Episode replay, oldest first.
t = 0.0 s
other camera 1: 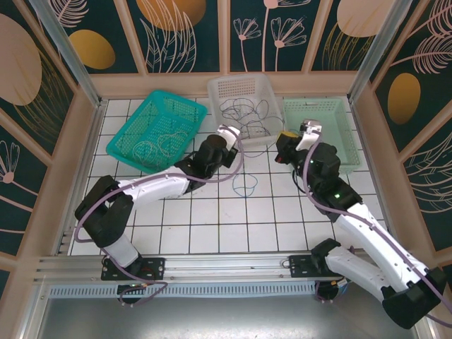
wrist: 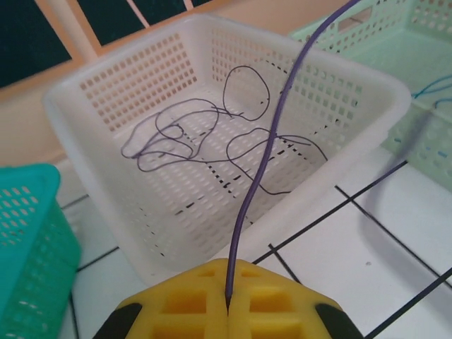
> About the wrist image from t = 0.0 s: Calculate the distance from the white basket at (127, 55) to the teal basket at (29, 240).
284 mm
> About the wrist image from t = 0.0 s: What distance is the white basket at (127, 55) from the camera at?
393 mm
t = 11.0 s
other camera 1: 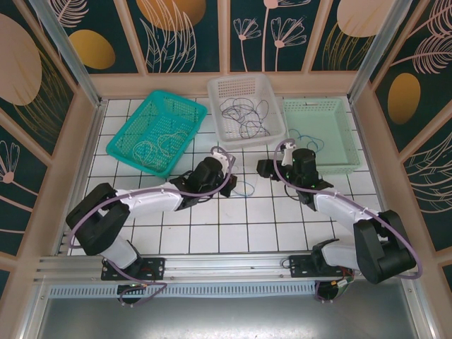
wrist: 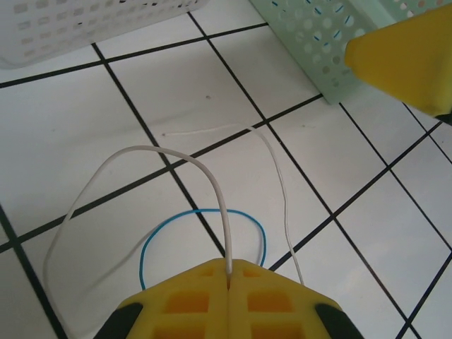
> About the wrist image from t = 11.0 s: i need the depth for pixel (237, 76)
259 mm
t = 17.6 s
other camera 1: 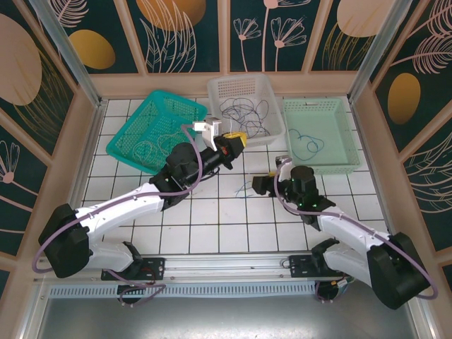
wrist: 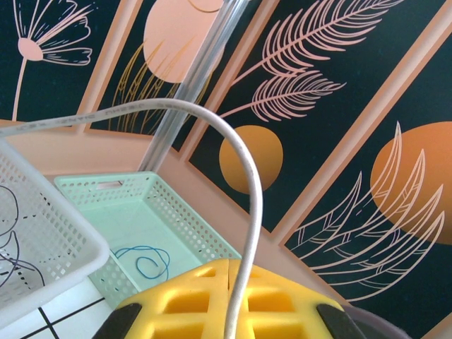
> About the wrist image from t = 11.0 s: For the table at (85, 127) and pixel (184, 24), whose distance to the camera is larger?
pixel (184, 24)
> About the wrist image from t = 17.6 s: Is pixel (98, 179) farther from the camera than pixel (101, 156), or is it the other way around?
pixel (101, 156)
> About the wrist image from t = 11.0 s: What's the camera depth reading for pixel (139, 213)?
181 mm
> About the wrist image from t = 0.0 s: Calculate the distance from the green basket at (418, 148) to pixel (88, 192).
316 mm
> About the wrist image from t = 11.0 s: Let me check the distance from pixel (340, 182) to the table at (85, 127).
214 mm
